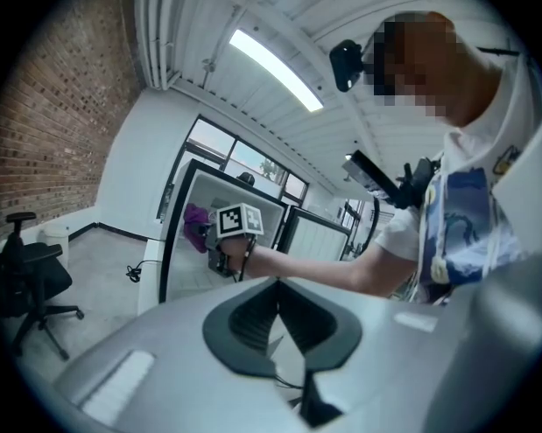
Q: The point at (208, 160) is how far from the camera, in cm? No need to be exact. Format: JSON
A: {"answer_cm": 240}
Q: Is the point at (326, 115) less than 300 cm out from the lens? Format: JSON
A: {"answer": true}
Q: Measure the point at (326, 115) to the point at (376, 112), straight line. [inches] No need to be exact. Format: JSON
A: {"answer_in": 29}
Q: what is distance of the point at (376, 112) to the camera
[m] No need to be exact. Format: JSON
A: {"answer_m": 1.14}
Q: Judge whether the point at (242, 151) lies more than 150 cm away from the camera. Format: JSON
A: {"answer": true}
